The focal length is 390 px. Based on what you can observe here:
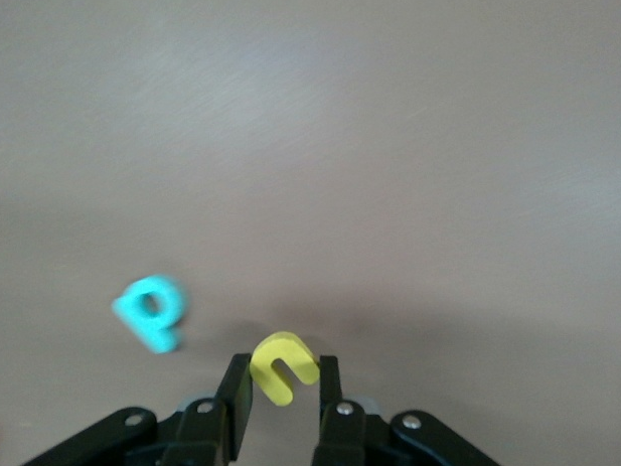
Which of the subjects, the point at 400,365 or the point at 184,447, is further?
the point at 400,365

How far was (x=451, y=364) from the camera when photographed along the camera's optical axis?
0.18 m

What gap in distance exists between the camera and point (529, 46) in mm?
170

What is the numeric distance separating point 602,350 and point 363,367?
110mm

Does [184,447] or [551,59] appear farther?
[551,59]

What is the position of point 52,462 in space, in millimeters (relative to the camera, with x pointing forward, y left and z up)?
(94, 63, -56)

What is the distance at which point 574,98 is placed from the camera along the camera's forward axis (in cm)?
17.1

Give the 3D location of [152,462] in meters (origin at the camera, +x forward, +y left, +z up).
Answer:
(0.104, 0.043, -0.062)

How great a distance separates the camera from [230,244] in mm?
177

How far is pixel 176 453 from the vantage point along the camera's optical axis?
9.1 centimetres

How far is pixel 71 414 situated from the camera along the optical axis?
0.18 m

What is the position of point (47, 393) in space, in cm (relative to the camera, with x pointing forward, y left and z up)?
(18.2, 12.4, -7.6)

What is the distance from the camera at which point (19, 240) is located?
0.18 metres

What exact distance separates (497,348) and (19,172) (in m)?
0.23

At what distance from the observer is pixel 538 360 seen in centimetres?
17.7

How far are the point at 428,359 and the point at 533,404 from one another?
0.05 metres

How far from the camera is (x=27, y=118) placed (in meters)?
0.18

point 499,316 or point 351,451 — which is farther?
point 499,316

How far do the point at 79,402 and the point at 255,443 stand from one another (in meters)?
0.09

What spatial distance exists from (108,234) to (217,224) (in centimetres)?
5.1

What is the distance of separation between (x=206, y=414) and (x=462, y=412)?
12.4 cm
